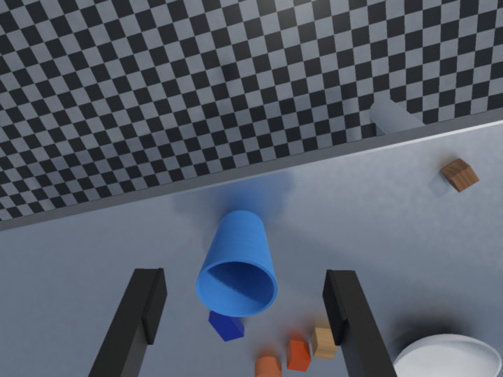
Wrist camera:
Q: Can you tell how far the block at <226, 326> is from the camera (inches)?
A: 16.6
Q: Can you tell how far the cup at <238, 278> is from the camera (inches)?
A: 13.1
Q: Can you tell how far the block at <297, 355> is from the camera (inches)?
A: 17.2
Q: Can you tell how far the block at <323, 343> is from the camera (inches)?
A: 16.6
Q: Can you tell how far the cube at <460, 174> is from the camera (inches)?
A: 11.7
